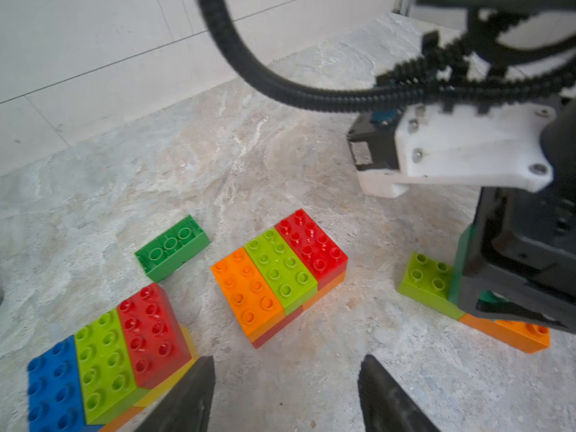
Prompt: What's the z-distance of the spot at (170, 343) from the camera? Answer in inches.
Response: 6.3 inches

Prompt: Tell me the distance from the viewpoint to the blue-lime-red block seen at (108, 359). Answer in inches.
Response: 6.2 inches

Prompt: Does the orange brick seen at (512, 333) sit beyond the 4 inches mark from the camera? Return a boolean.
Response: True

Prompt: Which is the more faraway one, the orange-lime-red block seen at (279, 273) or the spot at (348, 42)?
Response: The spot at (348, 42)

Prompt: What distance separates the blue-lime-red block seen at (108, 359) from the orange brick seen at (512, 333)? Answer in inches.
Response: 10.9 inches

